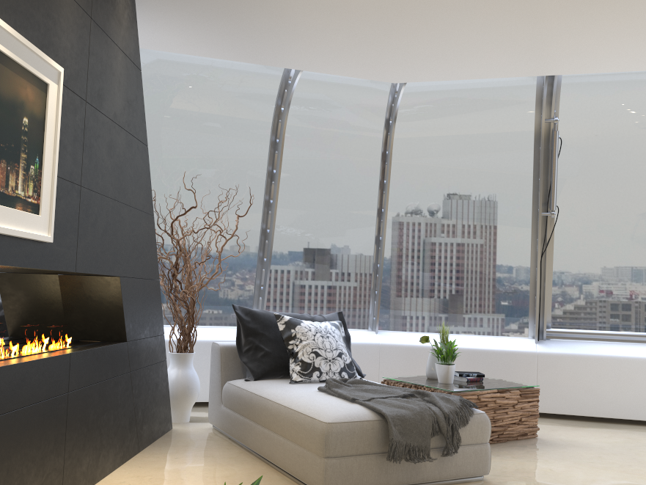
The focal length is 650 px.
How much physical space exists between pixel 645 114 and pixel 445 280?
97.5 inches

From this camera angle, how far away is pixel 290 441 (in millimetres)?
3827

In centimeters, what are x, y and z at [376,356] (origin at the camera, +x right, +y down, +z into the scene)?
(55, 116, 660)

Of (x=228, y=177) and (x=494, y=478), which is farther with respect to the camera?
(x=228, y=177)

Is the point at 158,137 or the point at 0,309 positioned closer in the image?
the point at 0,309

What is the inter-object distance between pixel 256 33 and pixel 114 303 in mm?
2093

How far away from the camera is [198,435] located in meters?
4.92

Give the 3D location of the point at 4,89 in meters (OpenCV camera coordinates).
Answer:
(-1.24, -0.60, 2.57)

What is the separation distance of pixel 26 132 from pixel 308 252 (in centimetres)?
421

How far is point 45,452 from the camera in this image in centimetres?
300

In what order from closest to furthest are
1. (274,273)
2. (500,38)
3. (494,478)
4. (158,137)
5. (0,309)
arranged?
(0,309), (494,478), (500,38), (158,137), (274,273)

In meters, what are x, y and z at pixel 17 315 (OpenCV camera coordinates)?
(-1.61, 0.38, 3.45)

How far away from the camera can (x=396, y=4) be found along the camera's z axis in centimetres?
404

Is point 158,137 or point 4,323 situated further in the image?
point 158,137

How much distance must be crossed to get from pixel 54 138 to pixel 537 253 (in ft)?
15.3

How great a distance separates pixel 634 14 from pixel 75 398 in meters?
3.94

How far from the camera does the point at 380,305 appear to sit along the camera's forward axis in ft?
23.3

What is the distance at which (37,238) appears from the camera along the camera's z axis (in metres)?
2.83

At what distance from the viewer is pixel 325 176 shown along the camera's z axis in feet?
21.8

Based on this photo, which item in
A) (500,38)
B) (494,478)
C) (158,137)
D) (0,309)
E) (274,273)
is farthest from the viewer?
(274,273)

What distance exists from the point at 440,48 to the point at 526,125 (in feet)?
6.48

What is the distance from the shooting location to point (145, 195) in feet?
14.2

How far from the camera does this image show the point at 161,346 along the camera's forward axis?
477 cm
